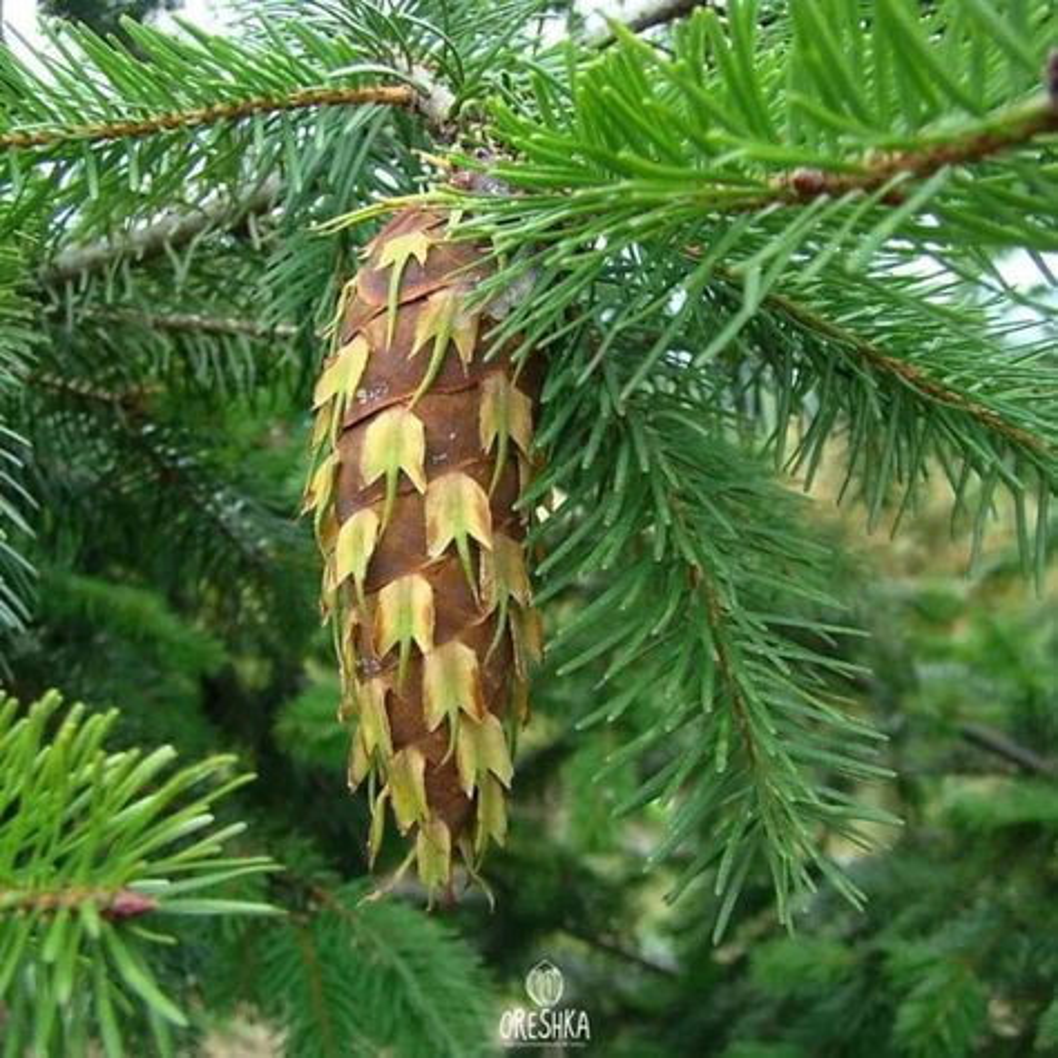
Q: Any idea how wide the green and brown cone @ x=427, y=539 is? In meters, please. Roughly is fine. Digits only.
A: 0.02
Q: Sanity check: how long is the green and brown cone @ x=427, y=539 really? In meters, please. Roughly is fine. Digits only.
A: 0.08
